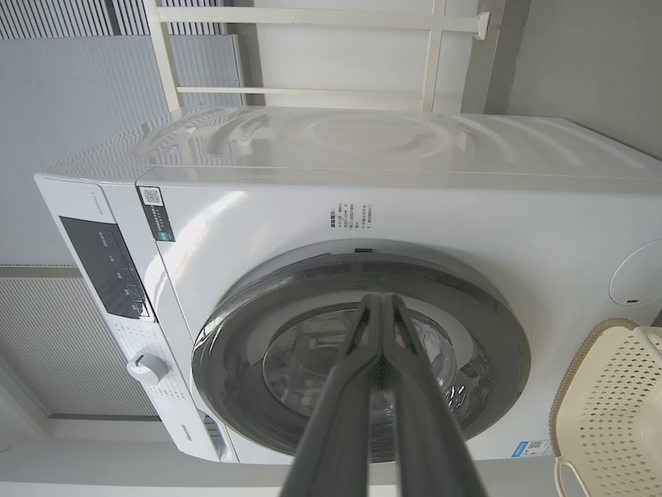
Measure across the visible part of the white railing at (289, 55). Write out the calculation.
Physical size ≈ 74.4 cm
Endpoints: (156, 55), (439, 55)
Apparent size = 439 − 156 = 283 px
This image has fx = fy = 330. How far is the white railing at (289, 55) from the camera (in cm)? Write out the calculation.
Depth = focal length × physical size / apparent size = 330 × 74.4 / 283 = 86.8 cm
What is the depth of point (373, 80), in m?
0.997
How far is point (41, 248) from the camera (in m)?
1.168
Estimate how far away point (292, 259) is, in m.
0.343
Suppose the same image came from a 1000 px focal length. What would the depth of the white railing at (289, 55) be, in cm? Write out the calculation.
Depth = focal length × physical size / apparent size = 1000 × 74.4 / 283 = 262.9 cm
